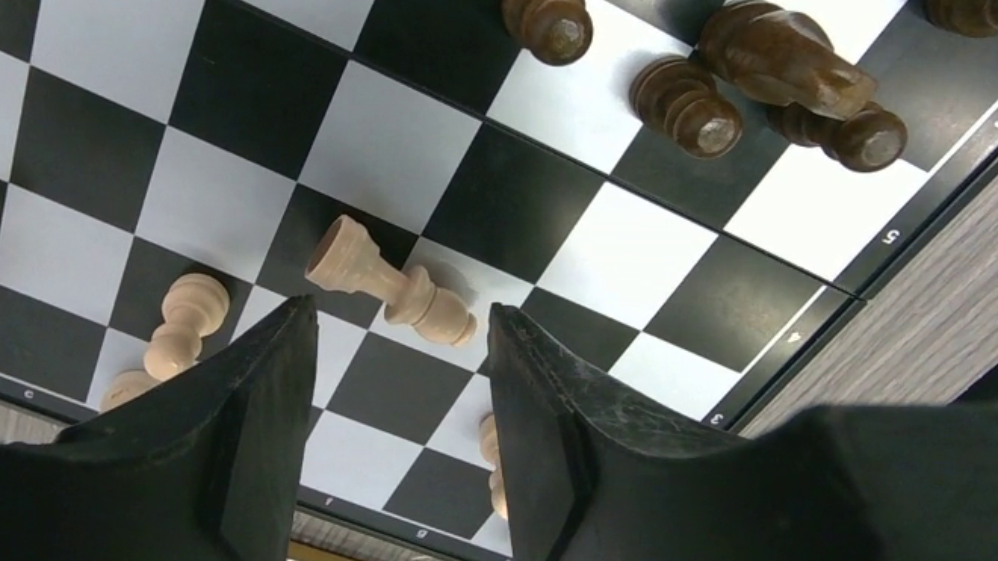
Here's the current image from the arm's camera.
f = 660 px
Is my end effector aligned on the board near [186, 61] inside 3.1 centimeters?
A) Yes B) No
B)
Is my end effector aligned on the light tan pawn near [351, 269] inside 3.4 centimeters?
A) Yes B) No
A)
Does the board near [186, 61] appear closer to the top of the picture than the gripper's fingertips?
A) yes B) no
A)
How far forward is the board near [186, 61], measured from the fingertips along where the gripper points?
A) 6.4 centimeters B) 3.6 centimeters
B)
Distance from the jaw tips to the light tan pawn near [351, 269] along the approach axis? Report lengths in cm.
0.6 centimeters
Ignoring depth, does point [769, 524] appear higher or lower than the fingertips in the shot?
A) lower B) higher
A)
